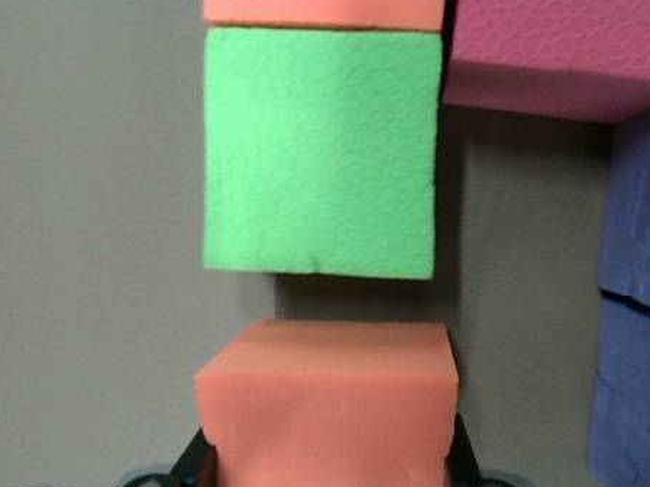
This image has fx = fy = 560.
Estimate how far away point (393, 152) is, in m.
0.138
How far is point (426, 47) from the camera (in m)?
0.137
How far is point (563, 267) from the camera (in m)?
0.194
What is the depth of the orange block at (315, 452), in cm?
13.1
